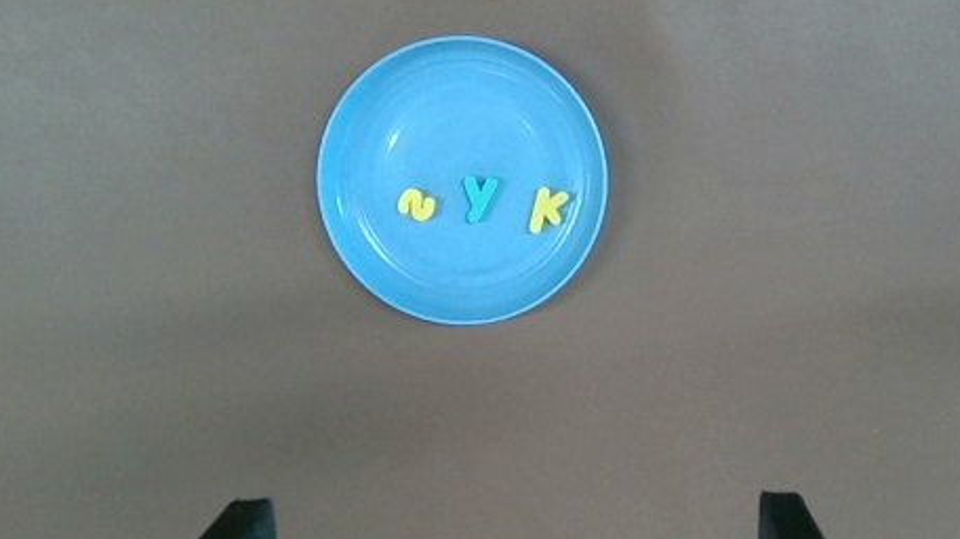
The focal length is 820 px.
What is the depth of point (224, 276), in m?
0.59
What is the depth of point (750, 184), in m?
0.58
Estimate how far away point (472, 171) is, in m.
0.58
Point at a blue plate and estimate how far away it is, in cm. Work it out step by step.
Pixel: (451, 110)
Edges: (318, 180), (607, 180)
Size in the image = 607 - 318 = 289 px
Real size ~ 19.8 cm
Depth = focal length * real size / size in the image = 820 * 19.8 / 289 = 56.2 cm
